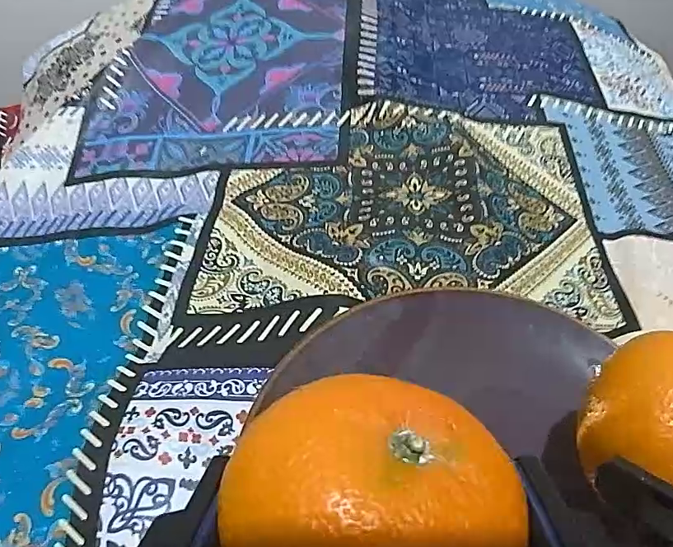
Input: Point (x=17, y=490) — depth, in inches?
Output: 6.5 inches.
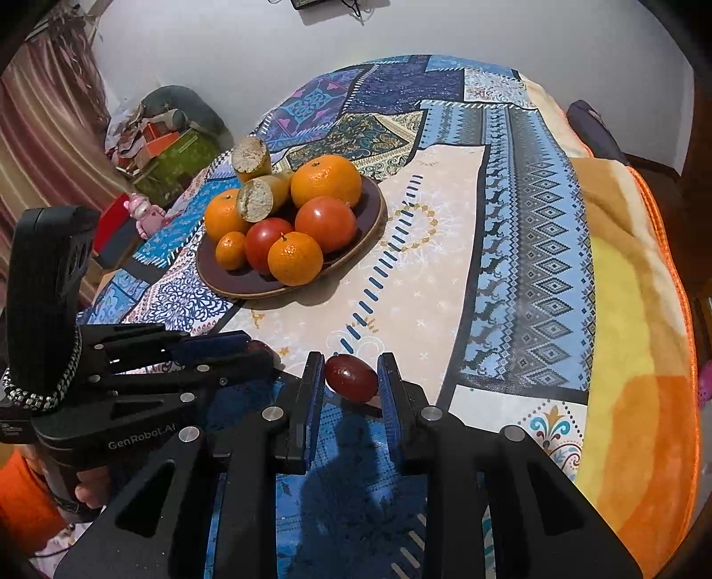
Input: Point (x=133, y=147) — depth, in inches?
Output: 43.8 inches.
